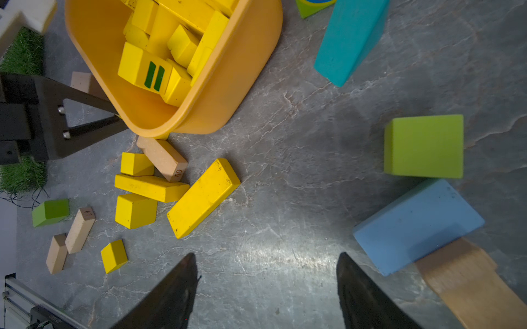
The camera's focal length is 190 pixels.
**Determine if the lime-green block near (423, 141) is positioned left of the end effector. Format: JSON**
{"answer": false}

**how far is the blue block near (431, 216) off the gripper centerline, left or right? Answer in centimeters. Round it. Format: JSON Use signs: + is right.**
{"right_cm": 9}

**Distance from the jaw tips to the lime-green block near (423, 141) along the approach axis? Answer in centimeters. Round it. Format: JSON**
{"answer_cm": 3}

**Suppose you drive the end effector forward by 4cm. Would you still come up short of the blue block near (431, 216)? Format: JSON**
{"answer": false}

